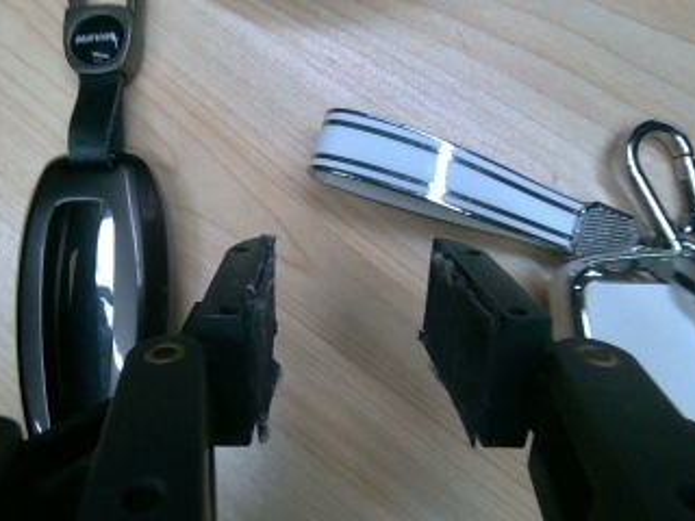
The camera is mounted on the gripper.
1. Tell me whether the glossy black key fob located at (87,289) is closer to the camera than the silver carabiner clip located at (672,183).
yep
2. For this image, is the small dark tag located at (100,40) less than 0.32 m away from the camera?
yep
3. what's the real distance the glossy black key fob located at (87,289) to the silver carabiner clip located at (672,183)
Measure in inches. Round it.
6 in
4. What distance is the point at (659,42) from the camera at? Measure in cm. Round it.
14 cm
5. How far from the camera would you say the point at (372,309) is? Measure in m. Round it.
0.13 m
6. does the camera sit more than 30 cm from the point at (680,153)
nope
